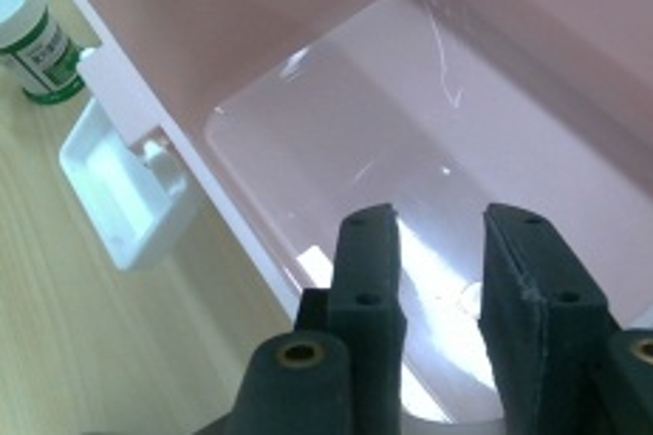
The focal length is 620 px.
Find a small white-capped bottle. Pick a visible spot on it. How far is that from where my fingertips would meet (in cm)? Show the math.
Where the fingertips would meet: pixel (435, 255), depth ≈ 11.2 cm
Small white-capped bottle: pixel (1, 21), depth ≈ 27.5 cm
Forward = object depth - fingertip depth = 27.5 - 11.2 = 16.3 cm
Right of the fingertips ≈ -18.3 cm
Down from the fingertips ≈ -9.6 cm
Total distance = √(forward² + right² + down²) = √(16.3² + (-18.3)² + (-9.6)²) = 26.3 cm
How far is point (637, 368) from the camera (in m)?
0.067
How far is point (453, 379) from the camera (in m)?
0.220
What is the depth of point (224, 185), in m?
0.277
